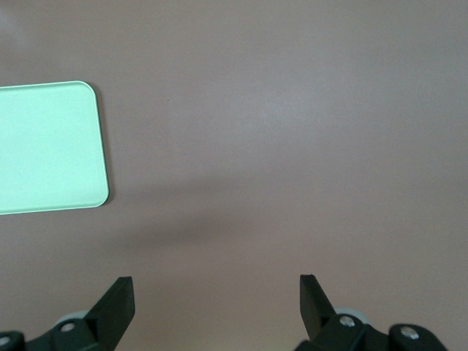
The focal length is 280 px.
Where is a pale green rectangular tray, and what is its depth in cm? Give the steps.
Location: (53, 166)
Edge pixels: (45, 84), (54, 209)
Apparent size = √((54 - 45)² + (209 - 84)²) = 125 px
Actual size ≈ 26.7 cm
Depth = focal length × actual size / apparent size = 280 × 26.7 / 125 = 59.8 cm
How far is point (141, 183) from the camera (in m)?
0.612
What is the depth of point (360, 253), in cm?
63.1
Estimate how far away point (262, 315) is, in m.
0.650
